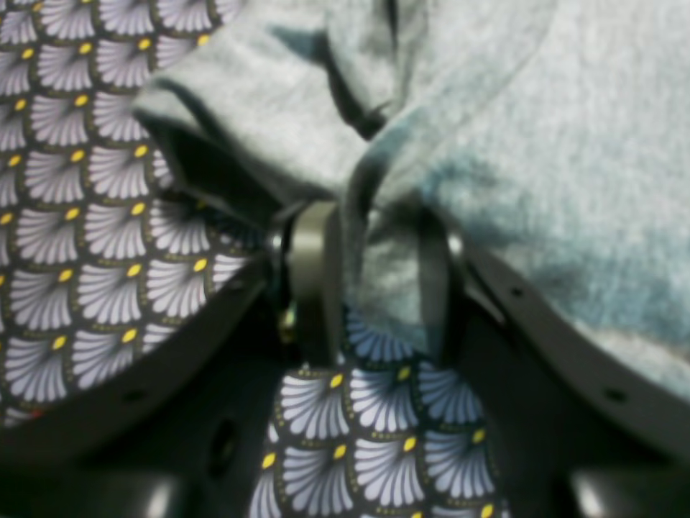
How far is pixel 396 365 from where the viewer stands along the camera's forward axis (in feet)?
0.53

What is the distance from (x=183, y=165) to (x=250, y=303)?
110 millimetres

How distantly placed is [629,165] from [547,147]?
0.03m

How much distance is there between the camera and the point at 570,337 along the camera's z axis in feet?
0.21

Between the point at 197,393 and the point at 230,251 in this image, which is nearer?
the point at 197,393

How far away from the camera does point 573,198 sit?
117mm

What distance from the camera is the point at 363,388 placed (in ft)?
0.53

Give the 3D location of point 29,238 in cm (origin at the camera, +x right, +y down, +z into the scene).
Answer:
(-14.0, -0.9, 18.7)

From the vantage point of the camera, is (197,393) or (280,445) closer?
(197,393)

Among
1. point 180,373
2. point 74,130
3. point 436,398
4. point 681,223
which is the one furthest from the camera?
point 74,130

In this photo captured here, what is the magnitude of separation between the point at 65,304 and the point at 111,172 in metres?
0.06

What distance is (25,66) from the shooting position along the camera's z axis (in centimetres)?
20.3

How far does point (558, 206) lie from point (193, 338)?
0.11 metres

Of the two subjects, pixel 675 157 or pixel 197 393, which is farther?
pixel 675 157

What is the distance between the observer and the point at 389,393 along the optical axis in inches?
6.33

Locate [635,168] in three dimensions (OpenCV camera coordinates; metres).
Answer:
(0.094, -0.029, 0.120)

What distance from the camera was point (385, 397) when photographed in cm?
16.1

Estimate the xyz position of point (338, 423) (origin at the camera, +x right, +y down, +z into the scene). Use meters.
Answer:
(-0.002, 0.067, 0.161)

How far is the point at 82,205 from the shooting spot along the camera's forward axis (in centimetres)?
18.8

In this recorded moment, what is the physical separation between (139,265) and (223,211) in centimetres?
4.3

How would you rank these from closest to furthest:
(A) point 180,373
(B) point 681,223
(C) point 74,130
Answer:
(A) point 180,373, (B) point 681,223, (C) point 74,130

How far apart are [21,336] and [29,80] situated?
12.2 centimetres

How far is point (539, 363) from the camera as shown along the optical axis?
0.203 ft
